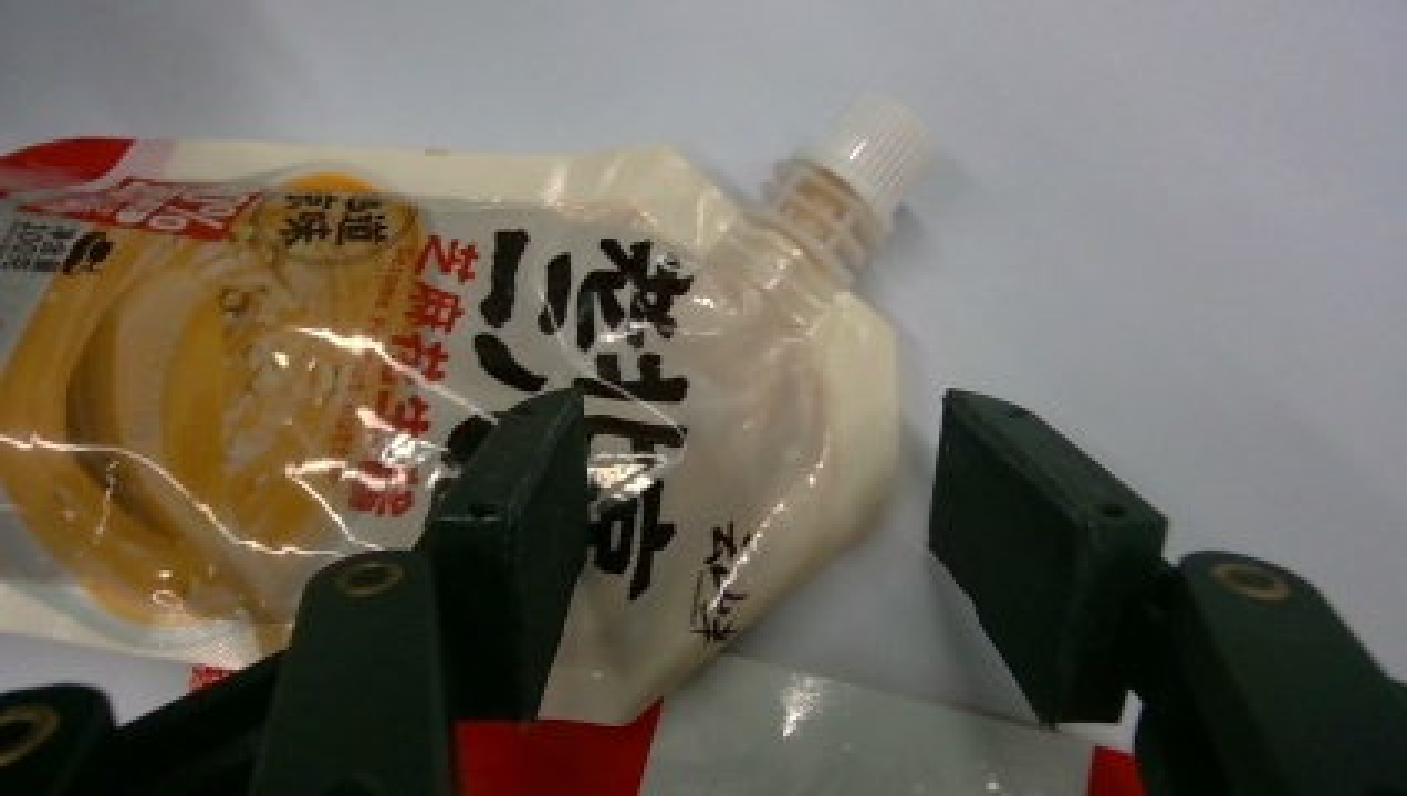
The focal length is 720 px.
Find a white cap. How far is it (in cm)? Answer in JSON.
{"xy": [871, 150], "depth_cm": 11.5}
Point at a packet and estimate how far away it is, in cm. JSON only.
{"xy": [287, 306], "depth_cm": 10.8}
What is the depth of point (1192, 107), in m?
0.134
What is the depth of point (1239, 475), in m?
0.111
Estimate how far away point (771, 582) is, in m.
0.099
